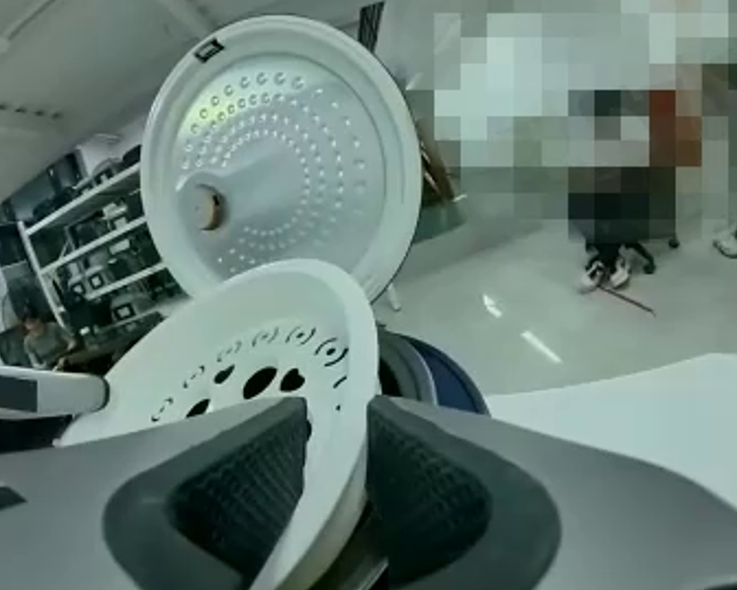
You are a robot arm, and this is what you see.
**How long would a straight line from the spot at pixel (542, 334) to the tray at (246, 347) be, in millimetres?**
1845 millimetres

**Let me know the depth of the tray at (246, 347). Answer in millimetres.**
200 millimetres

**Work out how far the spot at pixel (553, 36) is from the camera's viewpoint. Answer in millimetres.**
2382 millimetres

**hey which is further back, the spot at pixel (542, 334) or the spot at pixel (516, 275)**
the spot at pixel (516, 275)

